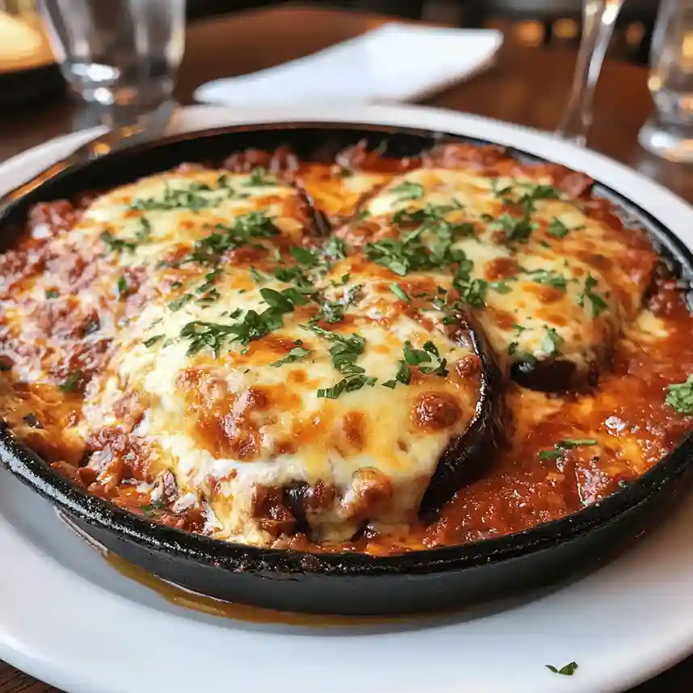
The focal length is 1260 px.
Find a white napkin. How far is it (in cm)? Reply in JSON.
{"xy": [367, 69], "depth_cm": 67.1}
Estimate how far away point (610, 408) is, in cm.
40.7
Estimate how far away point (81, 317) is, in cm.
42.8
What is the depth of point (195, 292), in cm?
41.4
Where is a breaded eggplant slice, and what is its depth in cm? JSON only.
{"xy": [517, 261], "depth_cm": 43.9}
